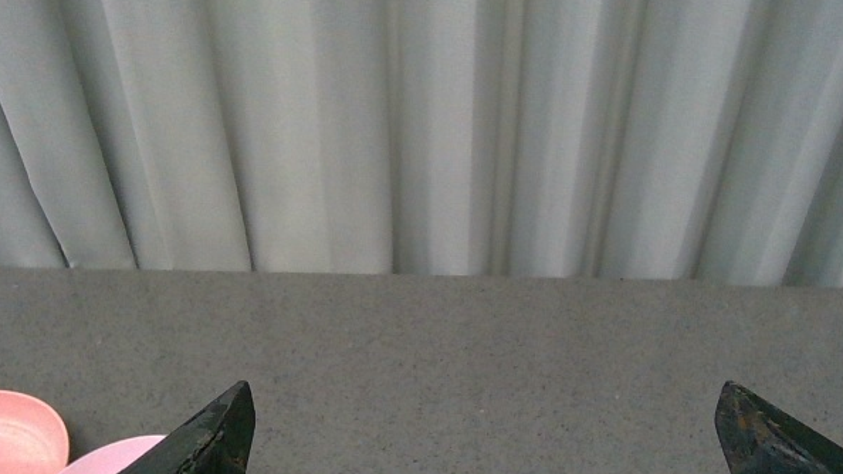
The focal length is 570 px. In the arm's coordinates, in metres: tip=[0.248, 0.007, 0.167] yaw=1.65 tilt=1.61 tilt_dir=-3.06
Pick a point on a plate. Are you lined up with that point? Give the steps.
Plate: at (94, 469)
Spot straight below the gripper: below the picture
Offset right in the picture ≈ -0.245 m
Offset up in the picture ≈ 0.199 m
Picture right, in the arm's axes = (cos(yaw), sin(yaw)) = (cos(1.65), sin(1.65)) = (-0.079, 0.997)
Picture up, in the arm's axes = (-sin(yaw), cos(yaw)) = (-0.997, -0.079)
Move = offset right · picture right + offset up · picture up = -0.245 · (-0.079, 0.997) + 0.199 · (-0.997, -0.079) = (-0.179, -0.260) m
Goal = tip + move = (0.248, 0.007) + (-0.179, -0.260) = (0.069, -0.253) m
Distance to move = √((-0.179)² + (-0.260)²) = 0.316 m
Lined up (within 0.02 m)? 0.316 ≥ 0.02, so no
